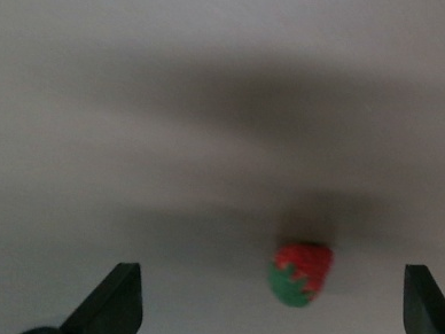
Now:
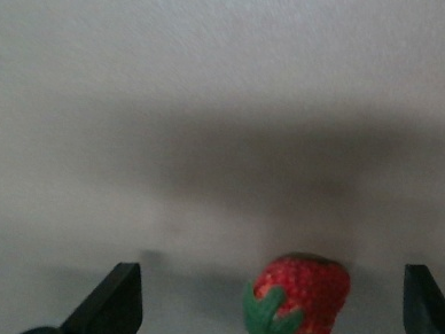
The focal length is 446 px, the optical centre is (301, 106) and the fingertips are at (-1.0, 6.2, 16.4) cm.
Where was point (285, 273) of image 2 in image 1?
[295, 255]
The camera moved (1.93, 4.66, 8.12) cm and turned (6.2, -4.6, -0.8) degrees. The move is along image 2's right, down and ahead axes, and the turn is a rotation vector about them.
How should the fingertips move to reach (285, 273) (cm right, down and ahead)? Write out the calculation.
Same point in image 1: (295, 255)
Lens distortion: small
Corrected for the turn = (295, 255) rotated by (-6.2, 4.6, 0.8) degrees = (329, 311)
Parallax in x = 329 - 285 = 44 px
Pixels from centre = 329 - 301 = 28 px
Depth = (focal length · move right - pixels from centre · move ahead) / parallax = (446 · 1.93 - 28 · 8.12) / 44 = (860.78 - 227.36) / 44 = 633.42 / 44 = 14.4 cm
Right of the camera = (x - centre x) · depth / focal length = (285 - 301) · 14.4 / 446 = -0.5 cm
Down from the camera = (y - centre y) · depth / focal length = (273 - 106) · 14.4 / 446 = 5.4 cm
From the fingertips = (right, down, depth) - fingertips = (-0.5, 5.4, 14.4) - (-1.0, 6.2, 16.4) = (0.5, -0.8, -2.0) cm
Would the fingertips close on that exact spot? yes
